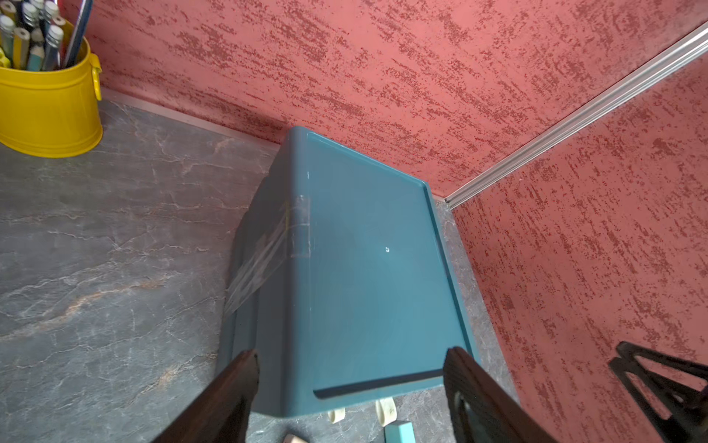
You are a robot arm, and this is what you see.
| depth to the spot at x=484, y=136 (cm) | 63.6 |
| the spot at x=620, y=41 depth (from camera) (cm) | 46.4 |
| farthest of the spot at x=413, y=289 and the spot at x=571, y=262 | spot at x=571, y=262 |
